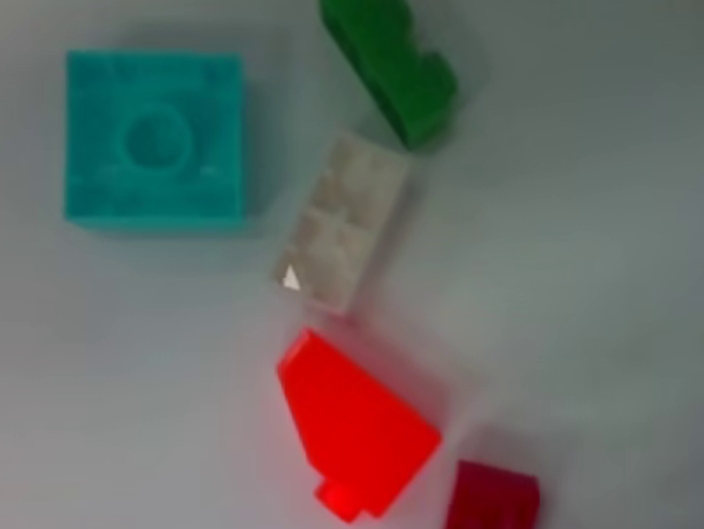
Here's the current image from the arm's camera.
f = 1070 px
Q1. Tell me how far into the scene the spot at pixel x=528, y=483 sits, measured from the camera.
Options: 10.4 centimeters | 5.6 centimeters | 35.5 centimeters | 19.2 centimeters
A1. 19.2 centimeters

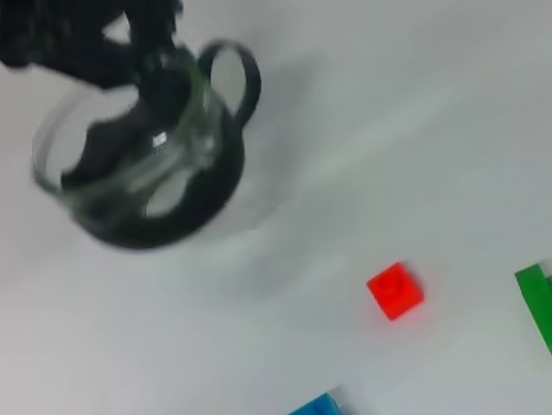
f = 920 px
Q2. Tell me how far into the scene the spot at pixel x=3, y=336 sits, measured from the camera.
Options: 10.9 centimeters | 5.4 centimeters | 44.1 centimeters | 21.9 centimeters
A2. 44.1 centimeters

